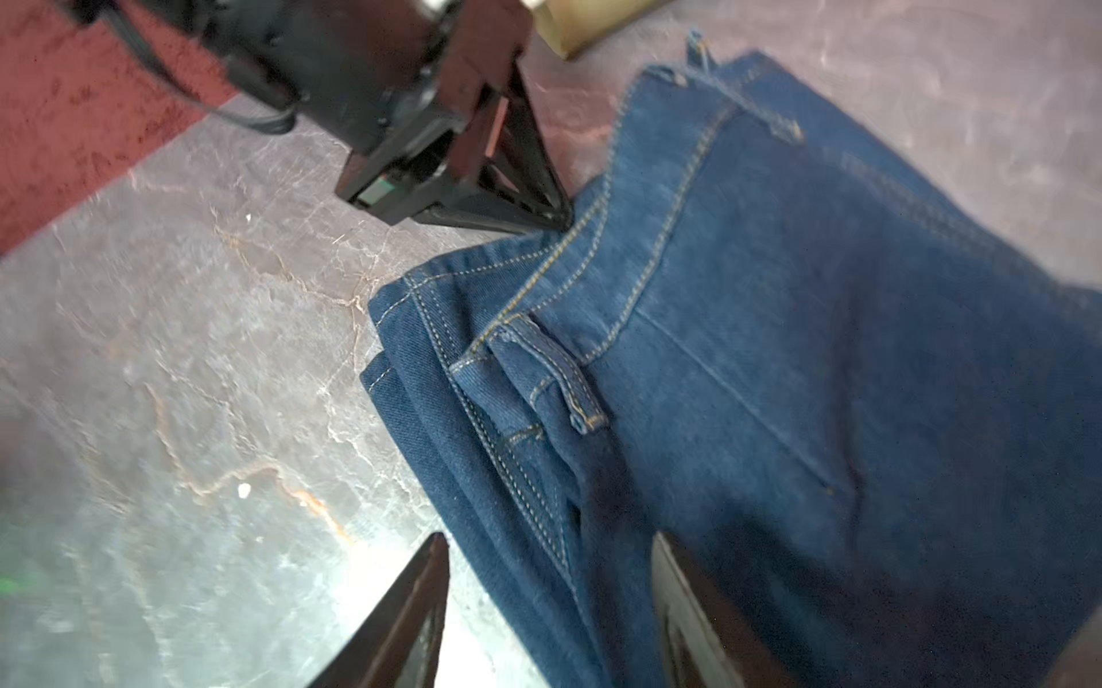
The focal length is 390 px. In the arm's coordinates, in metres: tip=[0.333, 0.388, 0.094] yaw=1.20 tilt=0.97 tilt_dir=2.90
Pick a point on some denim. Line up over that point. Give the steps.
Denim: at (778, 368)
Going straight down, the gripper lands at: (571, 558)
Offset right in the picture ≈ 0.077 m
Offset up in the picture ≈ 0.055 m
Picture right, in the arm's axes = (cos(yaw), sin(yaw)) = (cos(1.20), sin(1.20)) = (0.362, 0.932)
Picture up, in the arm's axes = (-sin(yaw), cos(yaw)) = (-0.932, 0.362)
Move = offset right * picture right + offset up * picture up = 0.077 * (0.362, 0.932) + 0.055 * (-0.932, 0.362) = (-0.023, 0.092) m
New position = tip + move = (0.333, 0.388) + (-0.023, 0.092) = (0.310, 0.480) m
Length of the move = sqrt((-0.023)^2 + 0.092^2) = 0.095 m
Lined up to begin with (within 0.02 m)? 0.095 >= 0.02, so no
